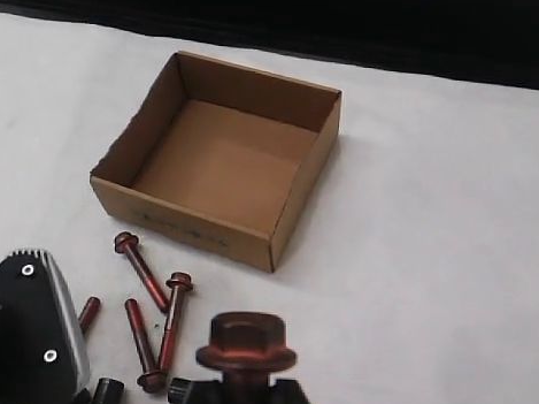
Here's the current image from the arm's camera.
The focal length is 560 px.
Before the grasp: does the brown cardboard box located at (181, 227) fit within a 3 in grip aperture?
no

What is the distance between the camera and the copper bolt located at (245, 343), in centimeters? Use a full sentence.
The copper bolt located at (245, 343) is at a depth of 10.6 cm.

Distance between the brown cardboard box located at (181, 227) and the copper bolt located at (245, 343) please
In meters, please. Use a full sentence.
Measured in 3D, the distance from the brown cardboard box located at (181, 227) to the copper bolt located at (245, 343) is 0.316 m.

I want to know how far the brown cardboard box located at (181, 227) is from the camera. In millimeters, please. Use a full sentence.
Seen from the camera, the brown cardboard box located at (181, 227) lies at a depth of 417 mm.

